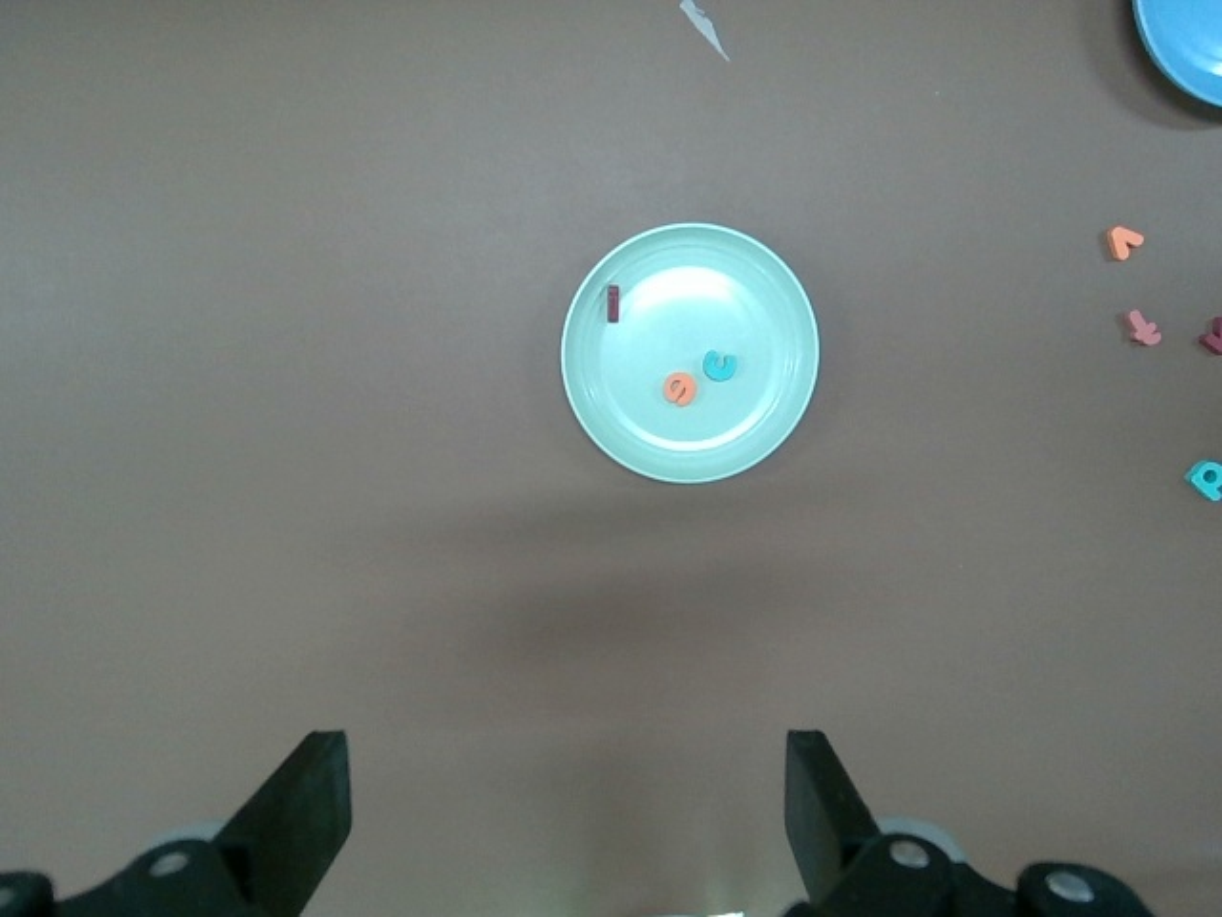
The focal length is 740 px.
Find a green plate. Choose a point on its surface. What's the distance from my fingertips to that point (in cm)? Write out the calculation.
Where the fingertips would meet: pixel (570, 746), depth ≈ 16.4 cm
Green plate: pixel (707, 291), depth ≈ 57.6 cm
Ahead = object depth - fingertip depth = 57.6 - 16.4 = 41.2 cm
Right of the fingertips ≈ 8.1 cm
Down from the fingertips ≈ -19.9 cm
Straight-line distance = √(ahead² + right² + down²) = √(41.2² + 8.1² + (-19.9)²) = 46.5 cm
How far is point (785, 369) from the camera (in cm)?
58.1
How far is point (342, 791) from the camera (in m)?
0.150
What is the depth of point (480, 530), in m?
0.620
